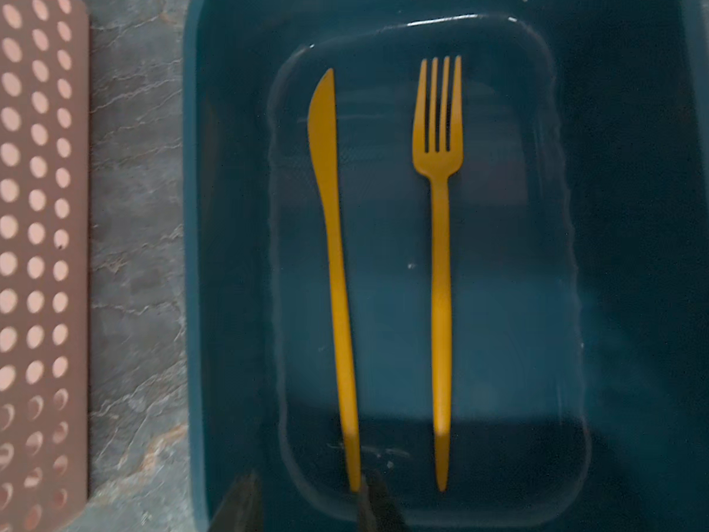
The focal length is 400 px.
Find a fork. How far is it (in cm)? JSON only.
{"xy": [440, 277], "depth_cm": 18.1}
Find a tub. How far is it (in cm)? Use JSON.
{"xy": [659, 242], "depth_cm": 13.0}
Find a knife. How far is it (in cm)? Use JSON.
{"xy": [334, 254], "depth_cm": 19.0}
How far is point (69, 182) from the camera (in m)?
0.204
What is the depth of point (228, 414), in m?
0.150
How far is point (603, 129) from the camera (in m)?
0.153
